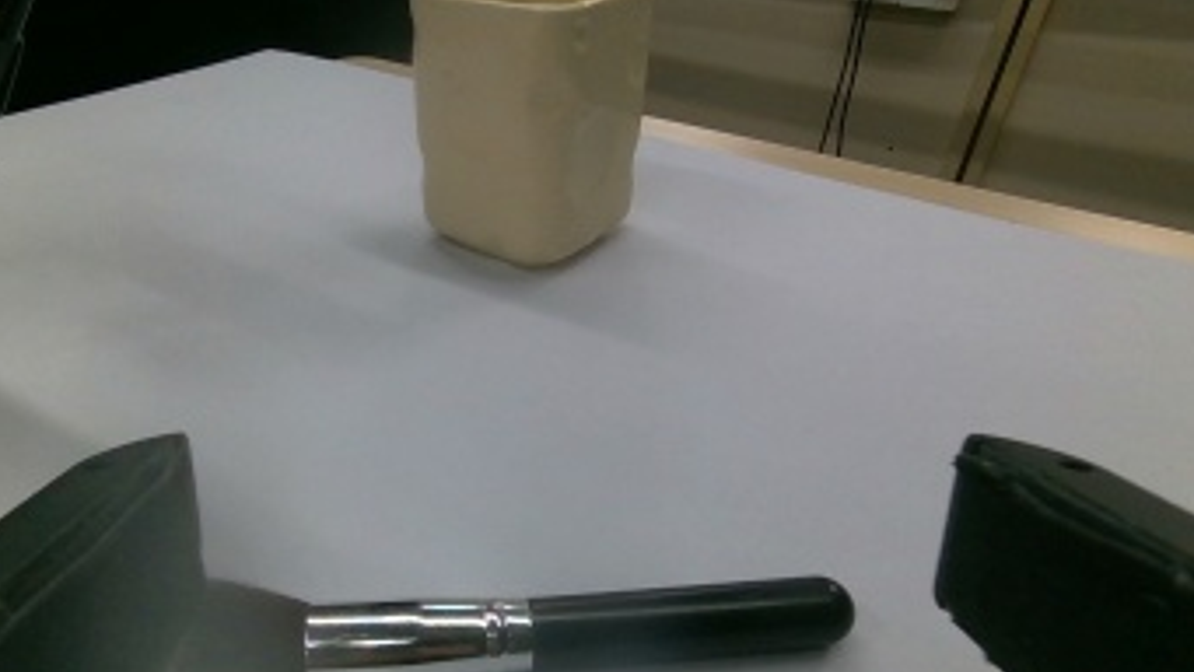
Prompt: Moving the cup toward the dark handle: is that a move to the left or to the right in this view?
Options: left | right
Response: right

Prompt: For the dark handle to end up at the silver ferrule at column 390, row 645, does it shift right or left?
Options: right | left
Response: left

Prompt: Okay, so there's the silver ferrule. Is the cup farther from the camera than that, or closer?
Options: closer | farther
Response: farther

Prompt: On the screen, to get to the cup, which vertical direction does the dark handle need to take?
Options: up | down
Response: up

Prompt: To get to the dark handle, which way along the depth axis does the cup move, closer to the camera or farther from it?
Options: farther | closer
Response: closer

Prompt: Direction in the image for moving the silver ferrule to the cup? Answer up or down.
Options: down | up
Response: up

Prompt: Is the width of the dark handle over 30 millimetres?
Options: Yes | No
Response: No

